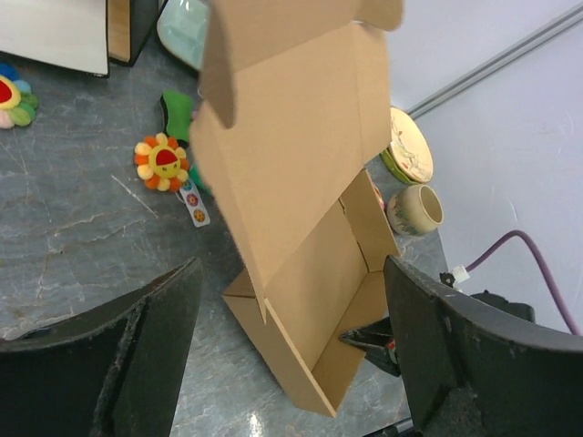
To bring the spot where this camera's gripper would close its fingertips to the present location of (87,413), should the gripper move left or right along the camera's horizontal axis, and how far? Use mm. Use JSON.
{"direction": "left", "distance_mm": 39}

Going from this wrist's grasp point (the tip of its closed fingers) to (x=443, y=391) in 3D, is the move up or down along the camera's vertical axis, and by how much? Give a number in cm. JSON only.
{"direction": "down", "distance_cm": 2.4}

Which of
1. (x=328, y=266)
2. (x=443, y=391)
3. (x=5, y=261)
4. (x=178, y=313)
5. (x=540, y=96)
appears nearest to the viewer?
(x=443, y=391)

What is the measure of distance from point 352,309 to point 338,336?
0.061m

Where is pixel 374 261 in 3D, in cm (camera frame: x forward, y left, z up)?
(60.0, -13.2, -7.1)

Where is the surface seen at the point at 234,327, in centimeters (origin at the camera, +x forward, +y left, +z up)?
(42.9, 7.4, -13.0)

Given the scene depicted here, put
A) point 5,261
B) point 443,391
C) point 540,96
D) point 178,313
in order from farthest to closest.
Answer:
point 540,96, point 5,261, point 178,313, point 443,391

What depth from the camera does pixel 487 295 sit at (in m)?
0.360

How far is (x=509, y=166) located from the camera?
0.822 meters

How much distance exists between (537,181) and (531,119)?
5.76 inches

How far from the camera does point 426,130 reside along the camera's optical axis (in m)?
0.995

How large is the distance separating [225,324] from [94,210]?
7.52 inches

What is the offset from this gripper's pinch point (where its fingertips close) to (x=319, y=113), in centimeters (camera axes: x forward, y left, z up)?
(19.4, -2.4, 12.1)

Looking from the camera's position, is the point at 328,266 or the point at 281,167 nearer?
the point at 281,167

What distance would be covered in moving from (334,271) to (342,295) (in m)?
0.040

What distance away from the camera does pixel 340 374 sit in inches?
17.09

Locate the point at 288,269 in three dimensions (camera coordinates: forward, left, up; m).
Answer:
(0.462, 0.010, -0.064)

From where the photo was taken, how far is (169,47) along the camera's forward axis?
474 mm

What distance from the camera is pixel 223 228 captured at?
46.6 cm

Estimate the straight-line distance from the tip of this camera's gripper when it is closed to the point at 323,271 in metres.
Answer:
0.378

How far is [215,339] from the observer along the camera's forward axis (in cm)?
40.7

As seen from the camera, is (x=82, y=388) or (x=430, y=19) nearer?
(x=82, y=388)

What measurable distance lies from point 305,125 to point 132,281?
238 mm

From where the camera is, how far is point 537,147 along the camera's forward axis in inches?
30.88

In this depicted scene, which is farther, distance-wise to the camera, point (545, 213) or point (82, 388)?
point (545, 213)

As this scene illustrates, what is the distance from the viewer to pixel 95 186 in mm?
375

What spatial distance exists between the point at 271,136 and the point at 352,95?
145 mm
